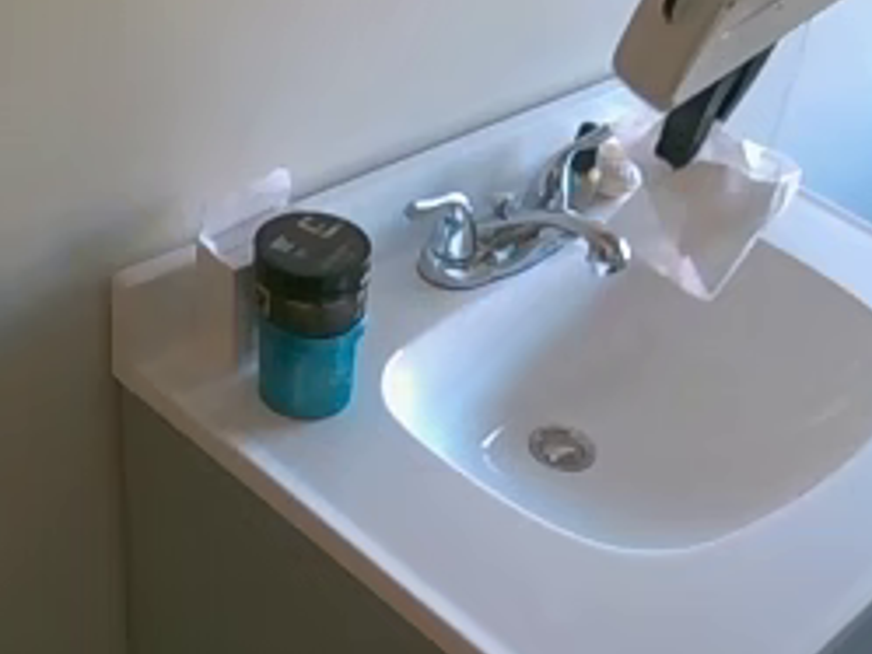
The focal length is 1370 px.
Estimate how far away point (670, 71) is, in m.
0.613
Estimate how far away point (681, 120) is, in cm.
73.5
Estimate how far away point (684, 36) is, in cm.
60.0
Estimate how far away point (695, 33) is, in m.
0.597
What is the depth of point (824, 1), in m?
0.697
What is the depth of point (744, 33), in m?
0.641
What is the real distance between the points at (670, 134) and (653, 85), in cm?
13.0
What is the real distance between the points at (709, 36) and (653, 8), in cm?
2.8
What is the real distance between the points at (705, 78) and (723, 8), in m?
0.055
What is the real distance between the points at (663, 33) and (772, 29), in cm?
9.0
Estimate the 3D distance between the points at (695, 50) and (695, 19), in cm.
1.7
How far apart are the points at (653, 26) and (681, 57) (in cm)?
1.9
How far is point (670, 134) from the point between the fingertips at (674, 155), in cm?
2.3
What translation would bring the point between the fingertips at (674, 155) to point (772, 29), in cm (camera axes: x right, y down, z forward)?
3.2, -3.8, -10.3
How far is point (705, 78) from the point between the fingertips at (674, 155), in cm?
12.3
